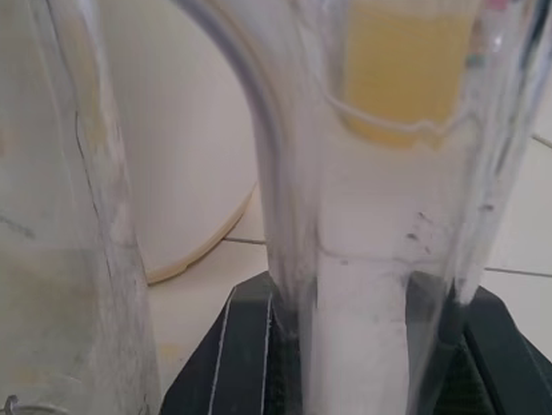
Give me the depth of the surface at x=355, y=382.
around 2.7 inches

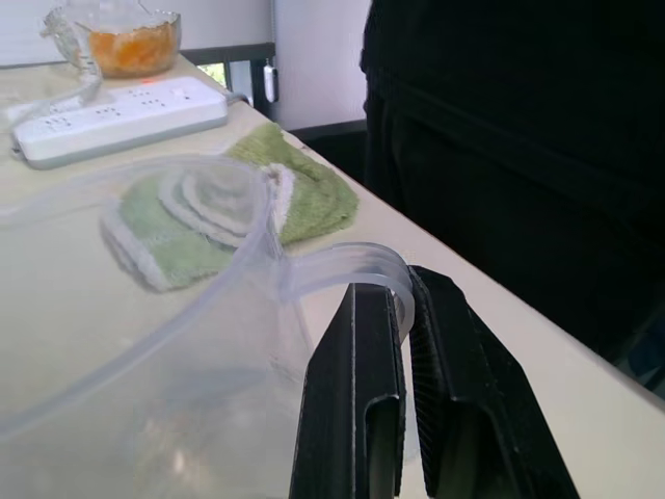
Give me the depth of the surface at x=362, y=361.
around 2.5 inches

